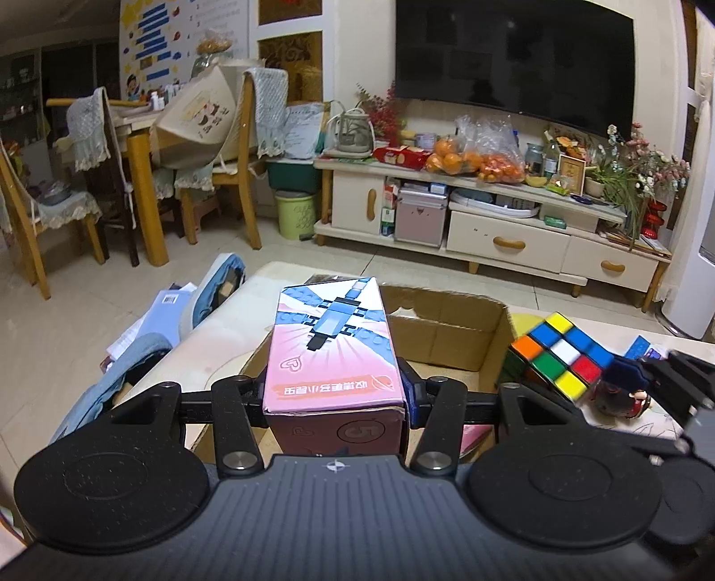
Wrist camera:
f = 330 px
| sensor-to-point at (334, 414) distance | 0.3 ft. |
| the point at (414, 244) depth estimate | 4.7 ft. |
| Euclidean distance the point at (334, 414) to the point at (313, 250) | 5.0 ft. |
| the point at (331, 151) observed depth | 4.7 ft. |
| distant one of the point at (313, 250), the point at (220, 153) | The point at (313, 250). |
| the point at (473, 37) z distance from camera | 3.6 ft. |
